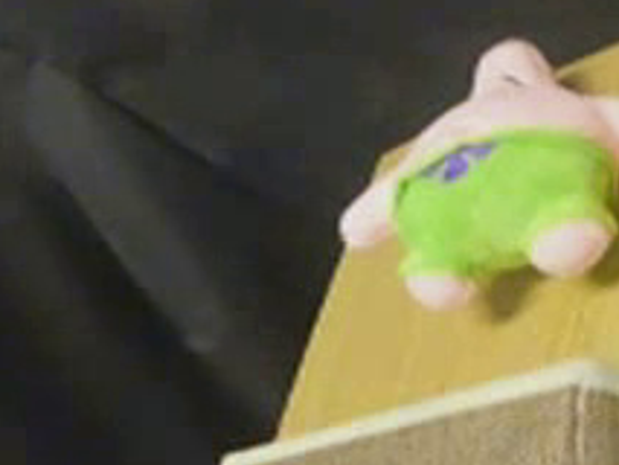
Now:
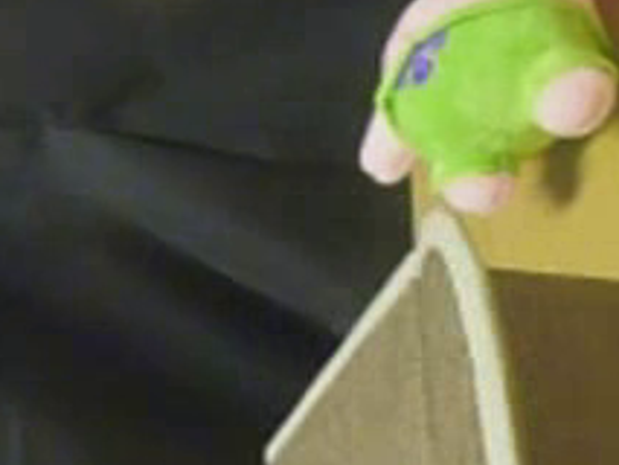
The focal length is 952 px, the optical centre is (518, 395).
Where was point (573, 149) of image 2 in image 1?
[534, 280]
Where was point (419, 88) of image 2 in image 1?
[443, 184]
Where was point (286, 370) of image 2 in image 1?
[135, 368]
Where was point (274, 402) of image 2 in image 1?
[113, 395]
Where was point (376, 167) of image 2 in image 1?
[352, 230]
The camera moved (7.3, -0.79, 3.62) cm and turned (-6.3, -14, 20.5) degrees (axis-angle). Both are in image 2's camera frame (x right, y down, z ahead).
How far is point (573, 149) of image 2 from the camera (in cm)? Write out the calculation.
Match in image 1: (534, 280)
Lens distortion: too large to triangulate
Depth by eye ≈ 52.2 cm
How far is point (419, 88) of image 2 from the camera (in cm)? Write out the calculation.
Match in image 1: (443, 184)
Lens distortion: too large to triangulate
Depth by eye ≈ 47.7 cm
